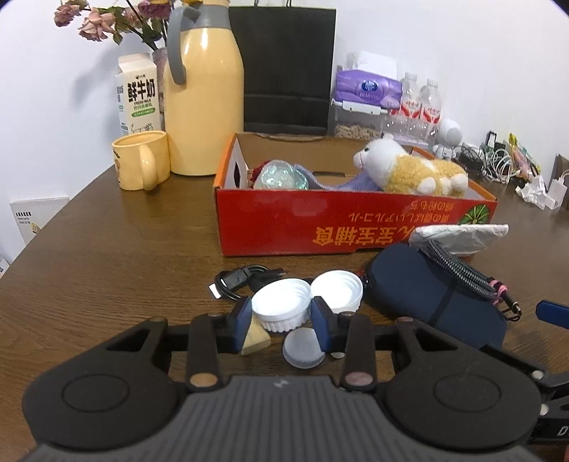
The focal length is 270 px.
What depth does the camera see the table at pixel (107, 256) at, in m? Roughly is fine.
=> 0.24 metres
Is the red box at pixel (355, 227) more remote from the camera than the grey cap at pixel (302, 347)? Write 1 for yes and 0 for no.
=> 1
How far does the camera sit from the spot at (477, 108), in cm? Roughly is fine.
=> 57 centimetres
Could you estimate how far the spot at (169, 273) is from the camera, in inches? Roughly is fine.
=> 9 inches
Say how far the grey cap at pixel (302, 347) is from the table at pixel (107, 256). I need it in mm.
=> 223 millimetres
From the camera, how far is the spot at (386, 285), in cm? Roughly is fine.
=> 19 centimetres
